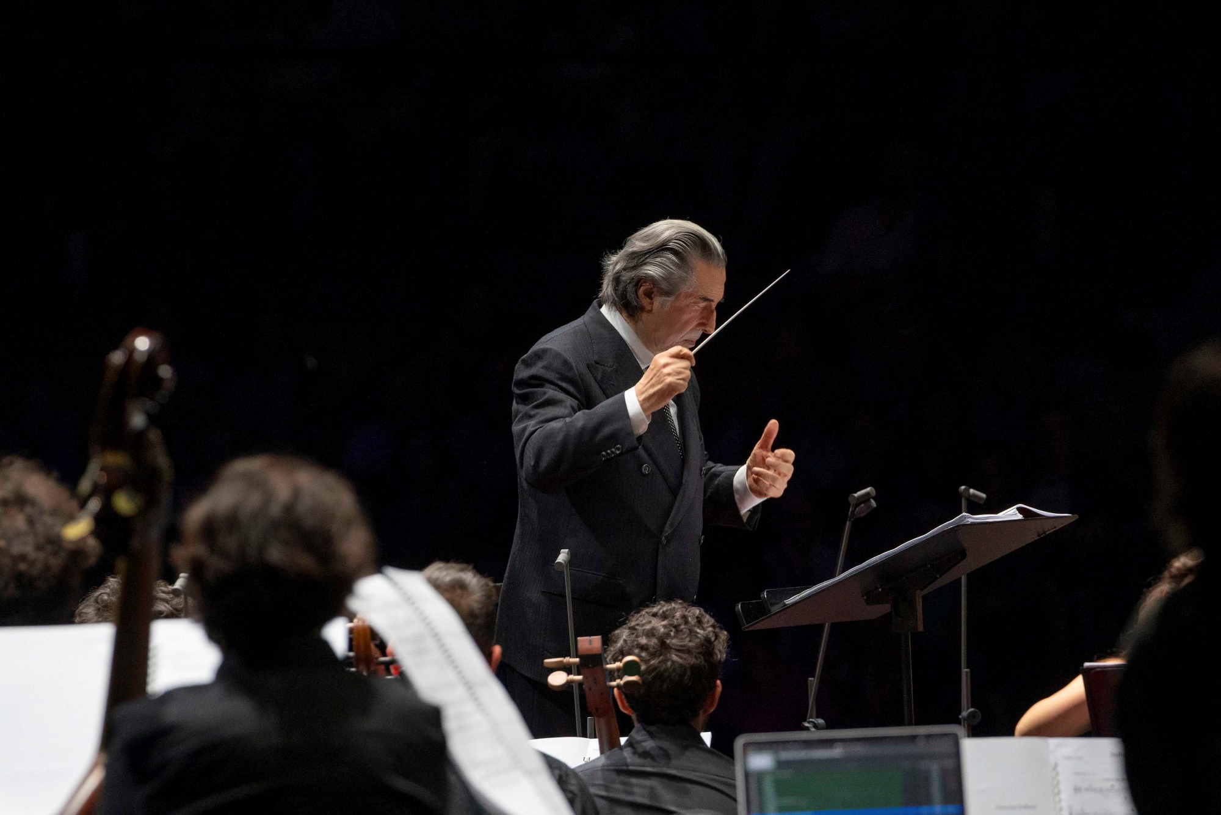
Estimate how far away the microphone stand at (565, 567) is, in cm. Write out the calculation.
Endpoints: (564, 548), (577, 735)
True span ~ 35.0 cm
Apparent span = sqrt((577 - 564)**2 + (735 - 548)**2) = 187 px
Focal length ~ 7310 px
Depth = focal length * true span / apparent span = 7310 * 35.0 / 187 = 1368.2 cm
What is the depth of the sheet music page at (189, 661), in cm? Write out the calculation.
Endpoints: (161, 619), (161, 693)
True span ~ 12.7 cm
Apparent span = 693 - 619 = 74 px
Depth = focal length * true span / apparent span = 7310 * 12.7 / 74 = 1254.6 cm
